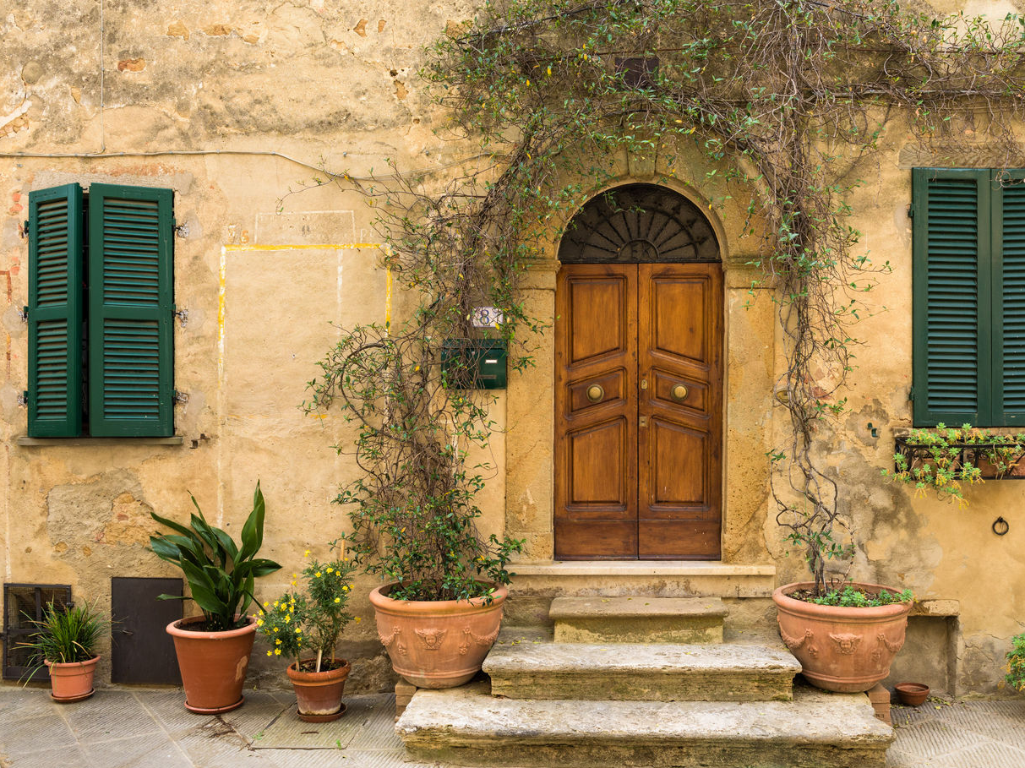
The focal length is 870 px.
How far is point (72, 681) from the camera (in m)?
4.898
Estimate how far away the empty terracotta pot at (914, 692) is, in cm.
479.7
